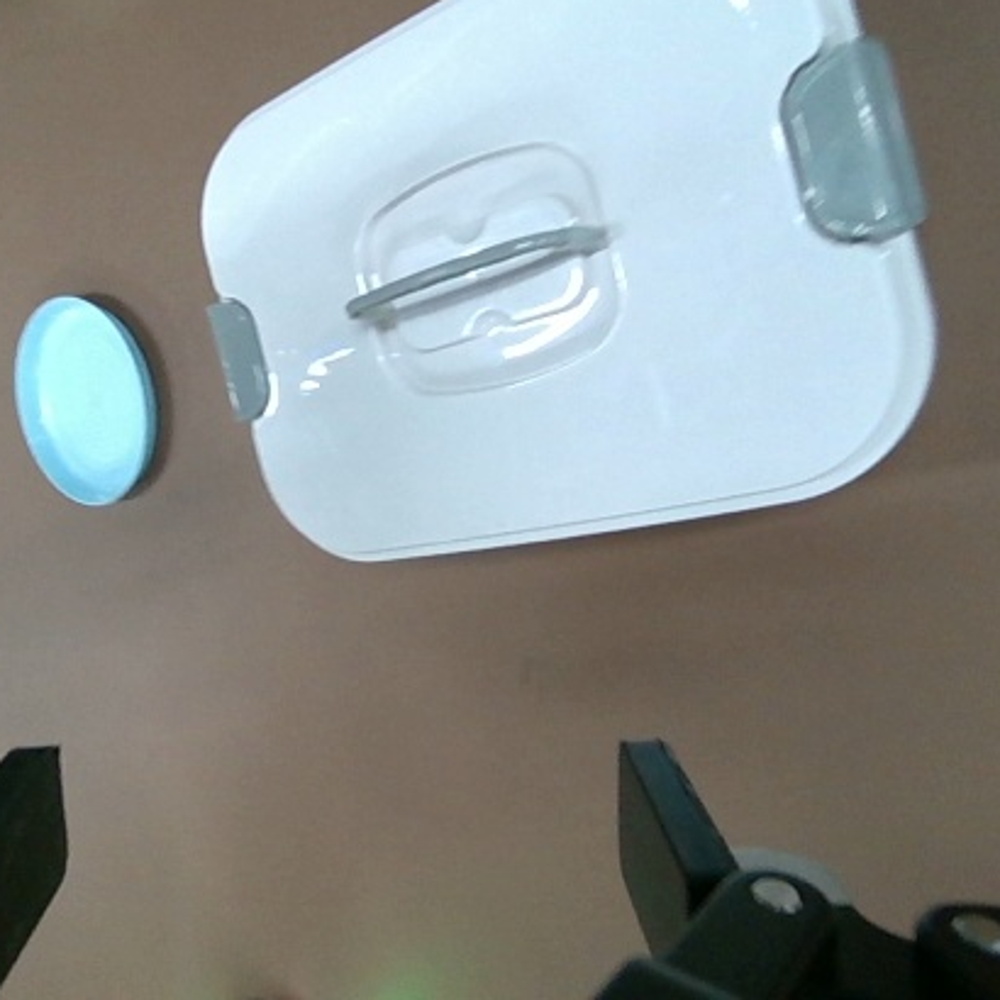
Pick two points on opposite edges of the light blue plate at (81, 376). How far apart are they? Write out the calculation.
True span ≈ 18.7 cm
Edges: (86, 301), (86, 503)
Span in the image = 503 - 301 = 202 px
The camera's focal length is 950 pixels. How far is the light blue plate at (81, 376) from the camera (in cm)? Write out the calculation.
Distance from the camera = focal length × true span / span in the image = 950 × 18.7 / 202 = 87.9 cm
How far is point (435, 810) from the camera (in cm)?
69.1
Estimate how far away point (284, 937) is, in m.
0.819
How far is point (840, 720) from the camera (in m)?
0.506
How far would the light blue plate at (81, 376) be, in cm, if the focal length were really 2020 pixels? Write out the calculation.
Distance from the camera = focal length × true span / span in the image = 2020 × 18.7 / 202 = 187.0 cm
